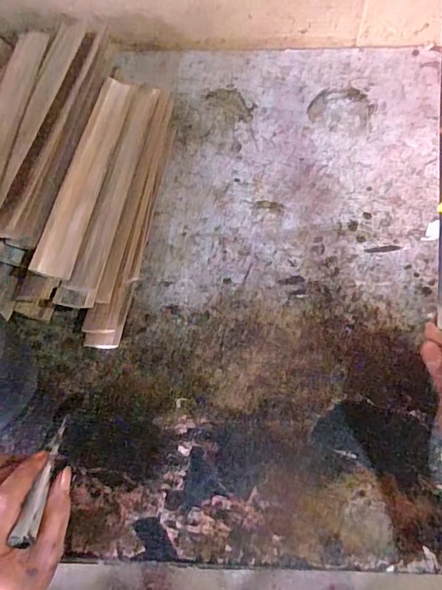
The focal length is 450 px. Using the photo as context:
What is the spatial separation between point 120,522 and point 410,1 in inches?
31.69

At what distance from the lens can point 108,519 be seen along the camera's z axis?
41.3 cm

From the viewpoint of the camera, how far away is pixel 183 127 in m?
0.675

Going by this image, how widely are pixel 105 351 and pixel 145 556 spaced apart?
0.668 feet

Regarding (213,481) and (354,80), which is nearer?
(213,481)

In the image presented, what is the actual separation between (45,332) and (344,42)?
650 mm

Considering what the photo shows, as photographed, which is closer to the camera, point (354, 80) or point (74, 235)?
point (74, 235)

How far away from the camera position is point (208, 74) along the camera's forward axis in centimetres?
73.1

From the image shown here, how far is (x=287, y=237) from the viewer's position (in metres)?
0.576

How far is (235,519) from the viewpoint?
416mm

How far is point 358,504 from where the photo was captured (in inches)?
16.52

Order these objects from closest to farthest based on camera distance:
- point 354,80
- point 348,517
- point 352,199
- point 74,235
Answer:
point 348,517
point 74,235
point 352,199
point 354,80

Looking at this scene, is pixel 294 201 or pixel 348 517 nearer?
pixel 348 517

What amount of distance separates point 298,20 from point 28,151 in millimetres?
477

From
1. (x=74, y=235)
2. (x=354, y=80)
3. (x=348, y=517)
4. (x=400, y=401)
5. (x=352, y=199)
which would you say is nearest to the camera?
(x=348, y=517)

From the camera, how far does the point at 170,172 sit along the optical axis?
2.072 ft

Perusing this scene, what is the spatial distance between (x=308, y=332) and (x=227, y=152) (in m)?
0.299

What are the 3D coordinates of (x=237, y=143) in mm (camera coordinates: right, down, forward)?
(24, -221, 658)

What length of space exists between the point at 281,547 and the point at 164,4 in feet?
2.464

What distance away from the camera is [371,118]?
0.670 meters

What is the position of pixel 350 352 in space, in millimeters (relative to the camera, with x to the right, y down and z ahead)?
(142, 63, 495)

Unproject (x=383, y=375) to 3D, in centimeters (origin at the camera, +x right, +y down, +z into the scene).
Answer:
(17.3, 8.5, 48.1)

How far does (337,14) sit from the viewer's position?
70.5 centimetres
